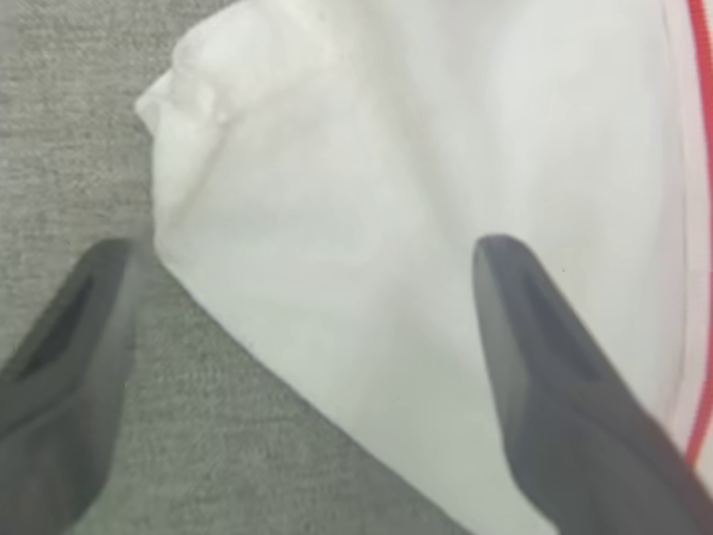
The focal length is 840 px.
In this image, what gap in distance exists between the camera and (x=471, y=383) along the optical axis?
14.1cm

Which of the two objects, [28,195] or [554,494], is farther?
[28,195]

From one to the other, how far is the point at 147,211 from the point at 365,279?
0.037 metres

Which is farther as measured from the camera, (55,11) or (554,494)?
(55,11)

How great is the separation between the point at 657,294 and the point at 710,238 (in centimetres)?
1.4

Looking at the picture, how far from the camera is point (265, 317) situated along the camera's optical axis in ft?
0.449

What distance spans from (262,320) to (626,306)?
61mm

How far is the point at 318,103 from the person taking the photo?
0.137m

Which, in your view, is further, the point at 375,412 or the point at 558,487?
the point at 375,412

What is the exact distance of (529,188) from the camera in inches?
5.52

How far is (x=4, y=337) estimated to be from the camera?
129 millimetres

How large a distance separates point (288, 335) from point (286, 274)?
10 mm

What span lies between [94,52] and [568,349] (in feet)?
0.305

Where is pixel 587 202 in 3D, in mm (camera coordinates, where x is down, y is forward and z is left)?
(-11, 143, -39)

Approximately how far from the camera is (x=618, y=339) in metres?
0.142

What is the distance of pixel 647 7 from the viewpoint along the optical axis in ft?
0.486

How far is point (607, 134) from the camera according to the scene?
14.4 cm

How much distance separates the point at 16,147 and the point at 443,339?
0.249ft

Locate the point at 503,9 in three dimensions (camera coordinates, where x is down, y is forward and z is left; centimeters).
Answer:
(-4.4, 14.1, -2.5)

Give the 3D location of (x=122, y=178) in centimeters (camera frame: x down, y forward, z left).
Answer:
(-1.5, 13.5, 3.8)

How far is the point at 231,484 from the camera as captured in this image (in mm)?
138
